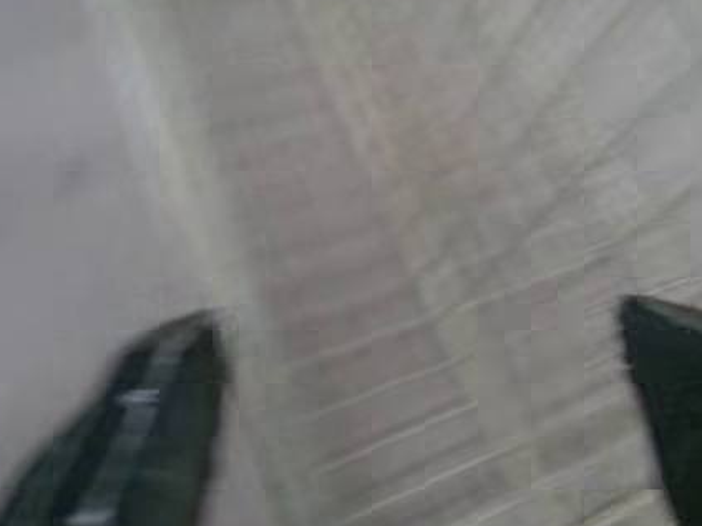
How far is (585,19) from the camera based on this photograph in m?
0.271

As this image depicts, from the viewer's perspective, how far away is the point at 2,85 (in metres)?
0.209

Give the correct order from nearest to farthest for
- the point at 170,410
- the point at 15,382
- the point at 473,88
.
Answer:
1. the point at 170,410
2. the point at 15,382
3. the point at 473,88

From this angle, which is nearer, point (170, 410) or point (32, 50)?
point (170, 410)

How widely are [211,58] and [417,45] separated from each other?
3.07 inches

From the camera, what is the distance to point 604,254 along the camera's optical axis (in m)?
0.234

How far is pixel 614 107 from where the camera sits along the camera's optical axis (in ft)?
0.848

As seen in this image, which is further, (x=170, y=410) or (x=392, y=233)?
(x=392, y=233)

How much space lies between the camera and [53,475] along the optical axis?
6.5 centimetres

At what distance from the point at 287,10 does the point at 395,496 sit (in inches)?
6.89

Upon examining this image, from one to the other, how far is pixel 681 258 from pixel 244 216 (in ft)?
0.535

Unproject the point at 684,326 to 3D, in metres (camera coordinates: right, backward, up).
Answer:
(0.043, -0.082, -0.008)

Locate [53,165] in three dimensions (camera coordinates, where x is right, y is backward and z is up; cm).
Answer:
(-9.2, -20.3, 3.0)

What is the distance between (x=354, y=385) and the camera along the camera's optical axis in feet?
0.653

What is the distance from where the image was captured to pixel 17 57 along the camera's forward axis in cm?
21.3

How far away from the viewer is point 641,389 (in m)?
0.094

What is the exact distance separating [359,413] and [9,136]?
0.451 feet

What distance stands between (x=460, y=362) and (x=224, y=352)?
0.119m

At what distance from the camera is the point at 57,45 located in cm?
21.8

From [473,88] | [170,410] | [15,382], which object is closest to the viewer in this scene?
[170,410]

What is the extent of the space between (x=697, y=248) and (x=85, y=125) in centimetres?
22.5

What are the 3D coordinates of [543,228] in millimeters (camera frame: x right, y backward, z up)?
(69, -233, 13)
